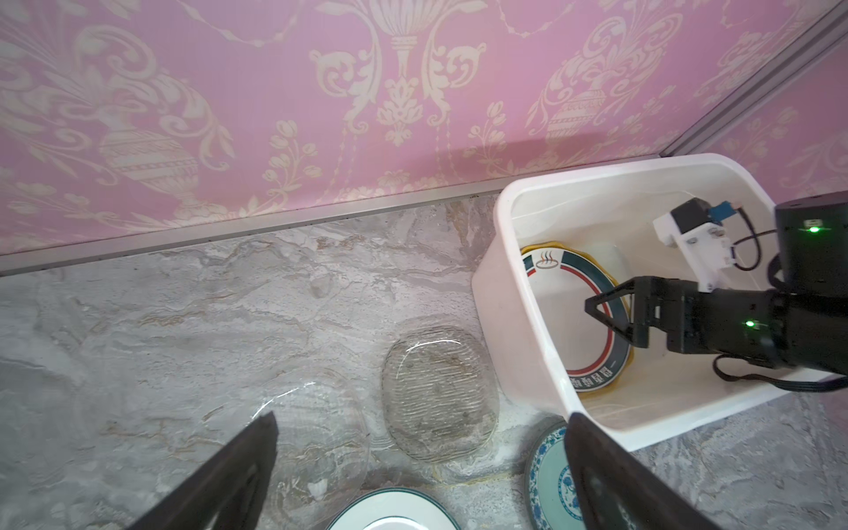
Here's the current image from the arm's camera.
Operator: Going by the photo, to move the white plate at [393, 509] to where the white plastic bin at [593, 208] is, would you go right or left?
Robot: Right.
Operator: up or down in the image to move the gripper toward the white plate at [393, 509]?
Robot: Down.
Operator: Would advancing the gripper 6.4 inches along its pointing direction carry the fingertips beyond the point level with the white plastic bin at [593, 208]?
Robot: No.
